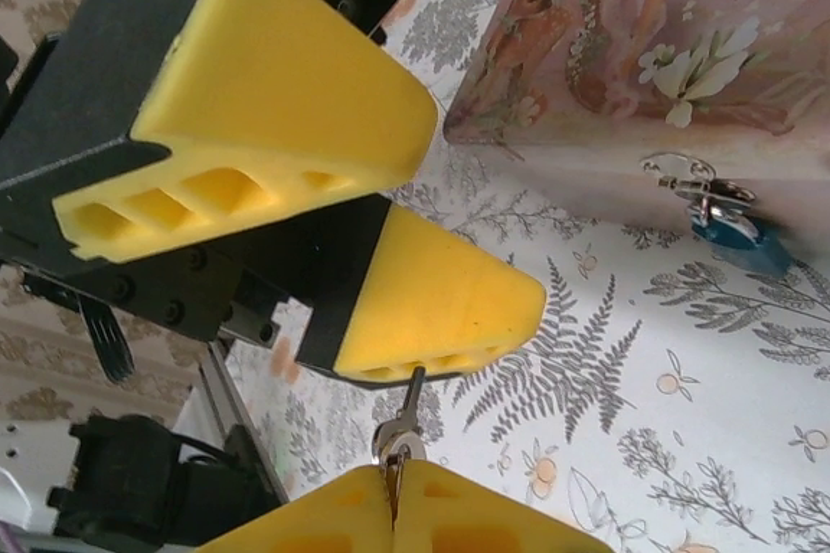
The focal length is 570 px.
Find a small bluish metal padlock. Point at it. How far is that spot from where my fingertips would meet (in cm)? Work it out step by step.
Where the fingertips would meet: pixel (391, 493), depth ≈ 9.3 cm
Small bluish metal padlock: pixel (747, 242), depth ≈ 17.6 cm
Forward = object depth - fingertip depth = 17.6 - 9.3 = 8.3 cm
Right of the fingertips ≈ 11.3 cm
Down from the fingertips ≈ -4.7 cm
Total distance = √(forward² + right² + down²) = √(8.3² + 11.3² + (-4.7)²) = 14.8 cm
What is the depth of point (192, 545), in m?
0.411
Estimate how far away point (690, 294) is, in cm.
22.5
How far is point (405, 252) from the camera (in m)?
0.170
